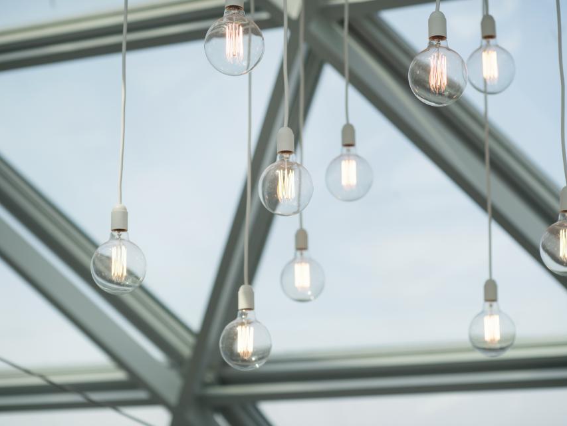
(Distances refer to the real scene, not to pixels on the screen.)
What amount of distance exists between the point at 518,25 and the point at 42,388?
4.81 meters

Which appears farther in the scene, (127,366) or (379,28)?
(127,366)

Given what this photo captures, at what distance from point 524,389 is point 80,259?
2.75m

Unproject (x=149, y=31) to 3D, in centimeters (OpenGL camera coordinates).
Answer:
(-65, 88, -780)

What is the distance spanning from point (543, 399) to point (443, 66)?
565 cm

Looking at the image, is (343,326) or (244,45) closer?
(244,45)

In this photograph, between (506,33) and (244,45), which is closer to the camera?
(244,45)

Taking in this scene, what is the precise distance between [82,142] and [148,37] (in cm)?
172

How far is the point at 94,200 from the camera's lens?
31.9 feet

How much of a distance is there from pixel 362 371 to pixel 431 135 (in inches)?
90.9

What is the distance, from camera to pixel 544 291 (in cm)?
852

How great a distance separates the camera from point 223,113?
29.1ft

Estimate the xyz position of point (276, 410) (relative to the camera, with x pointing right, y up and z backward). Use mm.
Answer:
(-47, -1262, -10322)

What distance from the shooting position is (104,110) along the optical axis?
360 inches

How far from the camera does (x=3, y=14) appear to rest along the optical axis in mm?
8346

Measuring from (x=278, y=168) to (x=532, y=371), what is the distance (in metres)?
5.14

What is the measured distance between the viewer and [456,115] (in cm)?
782

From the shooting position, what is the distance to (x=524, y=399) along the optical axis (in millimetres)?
9158

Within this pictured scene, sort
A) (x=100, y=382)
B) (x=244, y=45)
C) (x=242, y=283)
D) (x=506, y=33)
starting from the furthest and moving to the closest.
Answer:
(x=100, y=382), (x=242, y=283), (x=506, y=33), (x=244, y=45)

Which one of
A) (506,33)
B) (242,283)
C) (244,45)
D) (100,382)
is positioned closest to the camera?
(244,45)

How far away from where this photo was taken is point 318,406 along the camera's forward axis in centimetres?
1010

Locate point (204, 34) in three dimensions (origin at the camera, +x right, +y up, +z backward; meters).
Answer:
(-0.37, 0.84, -7.64)

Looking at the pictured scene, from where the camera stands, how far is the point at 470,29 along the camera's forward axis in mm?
7679
